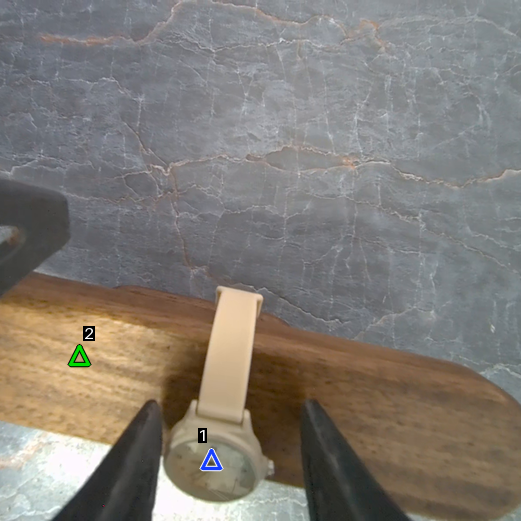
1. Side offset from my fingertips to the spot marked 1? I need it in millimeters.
left: 5 mm
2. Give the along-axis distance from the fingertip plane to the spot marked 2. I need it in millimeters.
around 10 mm
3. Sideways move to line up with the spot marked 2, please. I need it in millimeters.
left: 51 mm
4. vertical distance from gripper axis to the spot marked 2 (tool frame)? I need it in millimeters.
up: 15 mm
